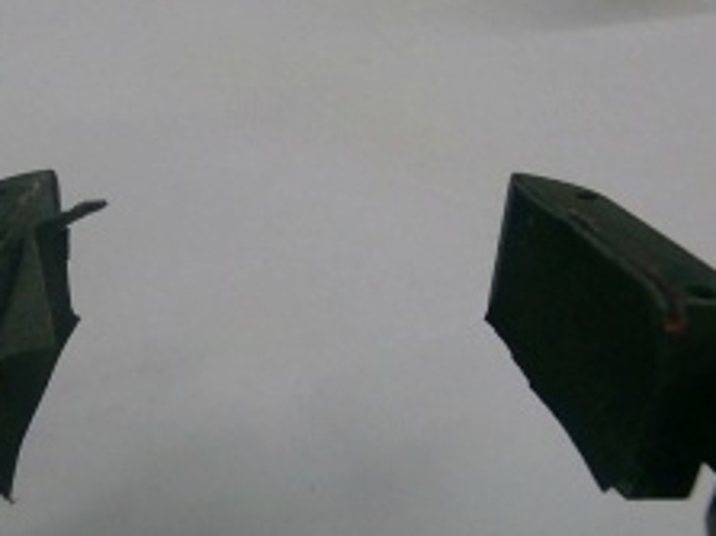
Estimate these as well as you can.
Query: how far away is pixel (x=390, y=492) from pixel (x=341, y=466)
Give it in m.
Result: 0.011m.
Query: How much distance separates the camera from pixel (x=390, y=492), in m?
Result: 0.152m.
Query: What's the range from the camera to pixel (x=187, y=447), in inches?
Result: 5.8in.
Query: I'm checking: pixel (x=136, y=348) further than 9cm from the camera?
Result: Yes.
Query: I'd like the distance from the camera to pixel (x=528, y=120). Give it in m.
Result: 0.276m.
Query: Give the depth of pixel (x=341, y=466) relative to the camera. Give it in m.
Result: 0.154m.
